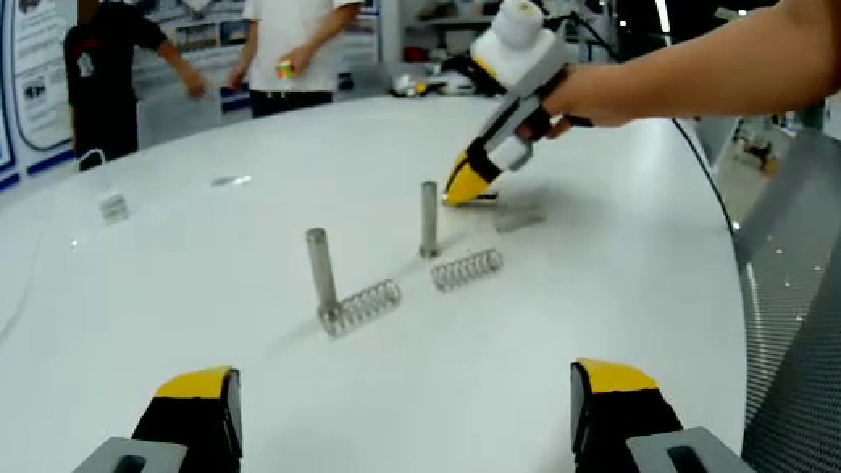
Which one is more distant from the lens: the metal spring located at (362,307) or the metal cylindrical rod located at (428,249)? the metal cylindrical rod
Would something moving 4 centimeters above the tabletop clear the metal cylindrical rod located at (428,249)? nope
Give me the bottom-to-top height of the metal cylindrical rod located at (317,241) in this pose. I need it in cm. about 5.8 centimeters
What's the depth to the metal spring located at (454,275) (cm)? about 24.1 centimeters
